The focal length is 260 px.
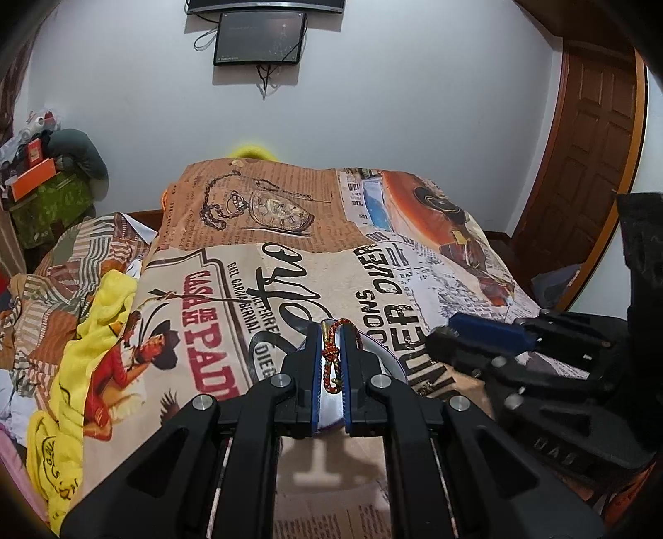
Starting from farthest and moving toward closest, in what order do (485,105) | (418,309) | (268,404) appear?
(485,105) → (418,309) → (268,404)

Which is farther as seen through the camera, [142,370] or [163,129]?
[163,129]

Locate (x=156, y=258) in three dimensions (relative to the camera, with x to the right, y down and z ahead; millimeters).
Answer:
(-268, -14, 323)

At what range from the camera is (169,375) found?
0.588 feet

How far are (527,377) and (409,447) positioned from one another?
0.069 metres

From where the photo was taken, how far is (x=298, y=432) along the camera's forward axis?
0.217 feet

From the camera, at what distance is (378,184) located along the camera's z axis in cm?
66.8

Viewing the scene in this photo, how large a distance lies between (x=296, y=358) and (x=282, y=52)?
1.234 m

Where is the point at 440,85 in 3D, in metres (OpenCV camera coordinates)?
(0.617, -1.030, 1.076)

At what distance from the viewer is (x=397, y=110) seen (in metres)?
1.155

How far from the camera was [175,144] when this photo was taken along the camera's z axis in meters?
1.011

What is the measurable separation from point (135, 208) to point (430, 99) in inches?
71.01

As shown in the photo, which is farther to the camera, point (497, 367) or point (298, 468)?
point (298, 468)

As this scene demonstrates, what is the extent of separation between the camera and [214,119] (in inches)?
39.17

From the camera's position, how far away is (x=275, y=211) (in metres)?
0.469

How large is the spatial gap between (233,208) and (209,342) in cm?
29.9

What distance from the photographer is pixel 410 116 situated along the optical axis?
1.187 m
